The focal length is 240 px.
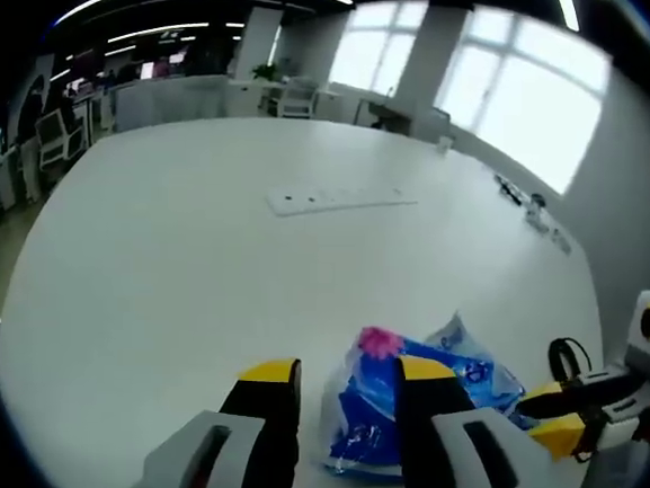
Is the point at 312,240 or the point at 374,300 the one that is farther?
the point at 312,240

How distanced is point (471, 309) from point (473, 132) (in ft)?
8.342

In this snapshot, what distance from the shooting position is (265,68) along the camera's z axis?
256.6 centimetres

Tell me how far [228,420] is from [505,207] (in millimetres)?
917

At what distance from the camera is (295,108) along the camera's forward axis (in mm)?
2617

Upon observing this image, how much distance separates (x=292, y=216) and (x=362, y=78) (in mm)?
3718

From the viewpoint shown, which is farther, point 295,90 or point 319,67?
point 319,67

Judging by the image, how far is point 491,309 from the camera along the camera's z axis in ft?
0.809

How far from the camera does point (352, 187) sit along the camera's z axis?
16.10 inches

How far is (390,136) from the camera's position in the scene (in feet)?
3.160

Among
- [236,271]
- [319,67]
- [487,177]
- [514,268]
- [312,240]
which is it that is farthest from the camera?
[319,67]

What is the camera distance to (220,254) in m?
0.224

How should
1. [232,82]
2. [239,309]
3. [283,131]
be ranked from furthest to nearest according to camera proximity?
1. [232,82]
2. [283,131]
3. [239,309]

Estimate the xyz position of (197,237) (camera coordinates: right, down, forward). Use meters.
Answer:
(-0.138, -0.009, 0.234)

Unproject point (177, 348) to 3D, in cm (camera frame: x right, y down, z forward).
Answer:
(-11.1, 7.5, 14.0)

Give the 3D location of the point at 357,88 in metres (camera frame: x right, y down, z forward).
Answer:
(0.457, -2.381, 3.068)

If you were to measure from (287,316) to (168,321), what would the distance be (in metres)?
0.102

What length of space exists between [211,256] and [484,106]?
9.004 ft

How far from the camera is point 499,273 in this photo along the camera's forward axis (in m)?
0.319

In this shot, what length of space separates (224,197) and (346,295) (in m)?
0.210

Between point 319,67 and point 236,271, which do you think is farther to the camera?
point 319,67

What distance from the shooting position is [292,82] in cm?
239.1

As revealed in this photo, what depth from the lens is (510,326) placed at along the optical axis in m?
0.228
